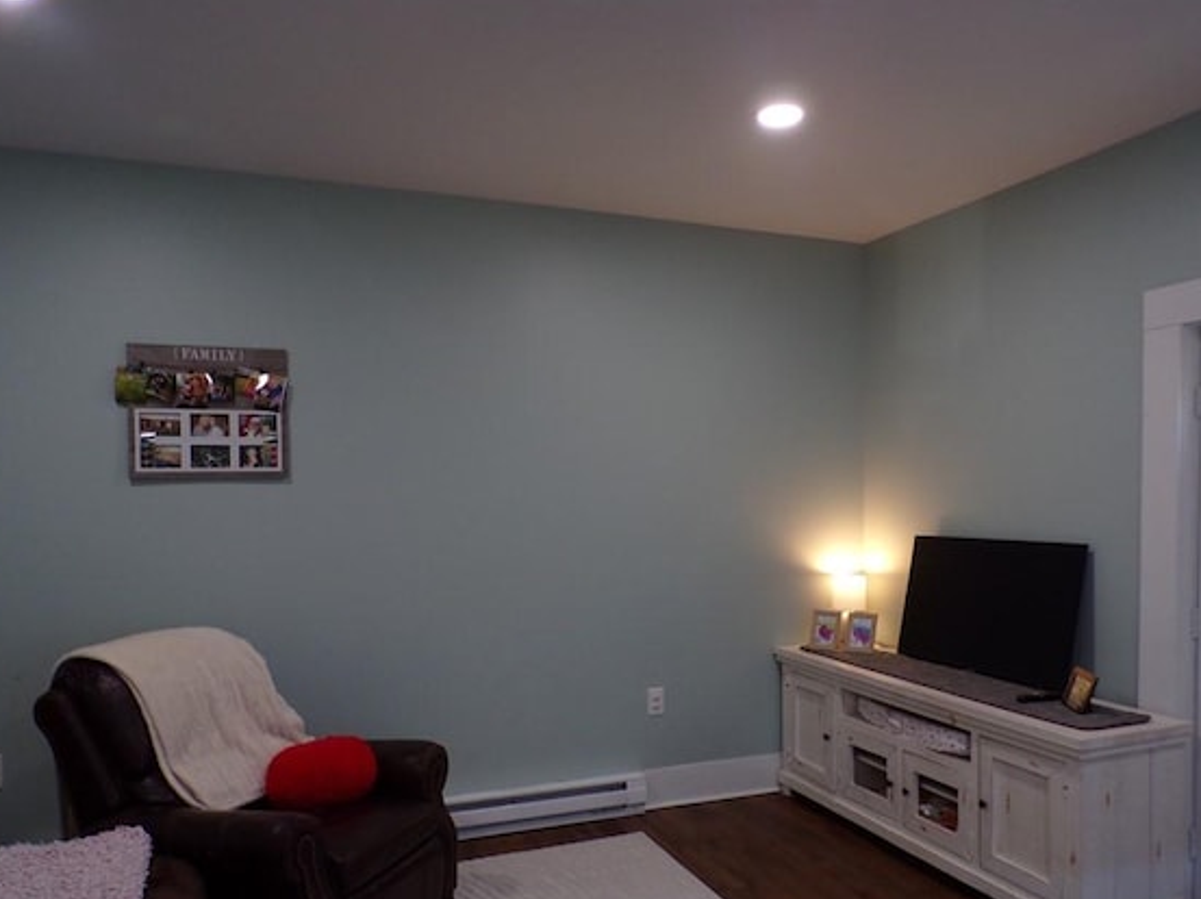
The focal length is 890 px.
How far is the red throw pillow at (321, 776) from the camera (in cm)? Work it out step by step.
Edge pixels: (264, 780), (378, 763)
Actual size: about 33.4 cm
Size in the image = sqrt((378 - 264)^2 + (780 - 763)^2) = 115 px
Distance = focal length * actual size / size in the image = 890 * 33.4 / 115 = 258.5 cm
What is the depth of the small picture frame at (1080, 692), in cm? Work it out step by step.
Edge pixels: (1087, 669), (1073, 711)
Actual size: about 14.3 cm
Size in the image = sqrt((1087 - 1073)^2 + (711 - 669)^2) = 44 px
Distance = focal length * actual size / size in the image = 890 * 14.3 / 44 = 289.2 cm
